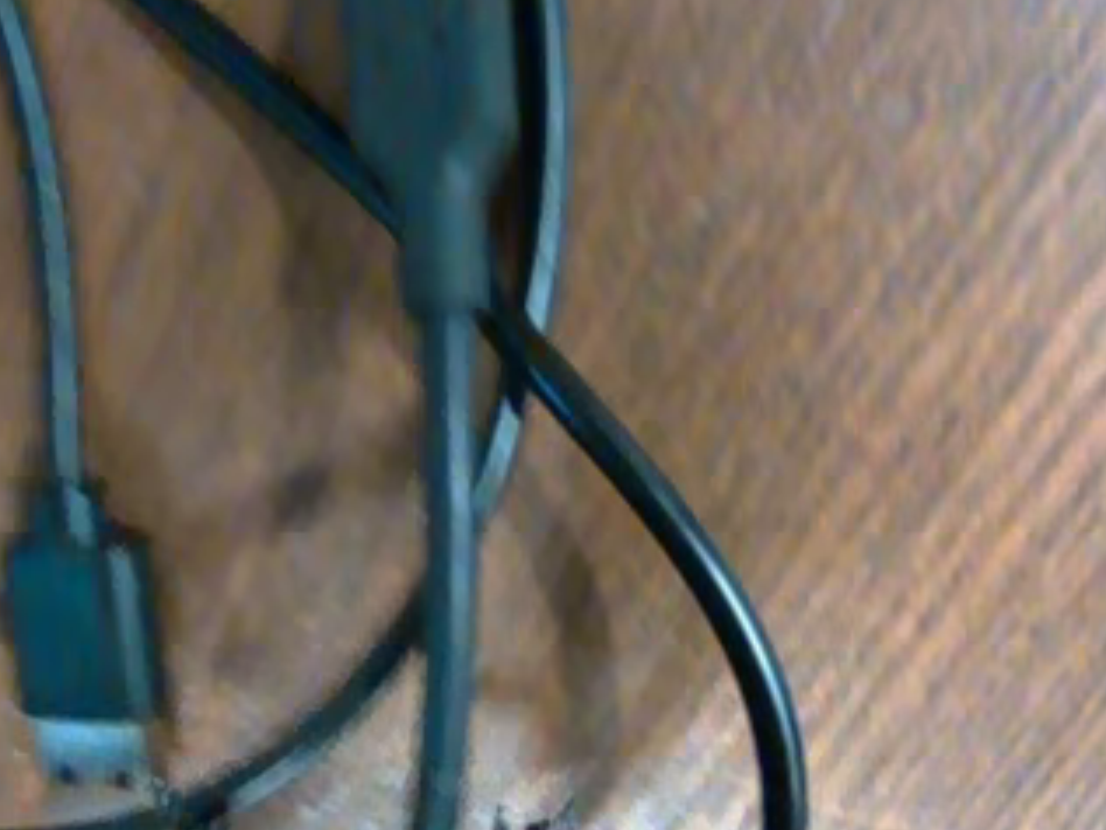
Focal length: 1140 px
The image puts the plug @ 75,565 at a depth of 0.101 m.
The span of the plug @ 75,565 along its longest direction is 0.028 m.
The plug @ 75,565 has a width of 0.014 m.
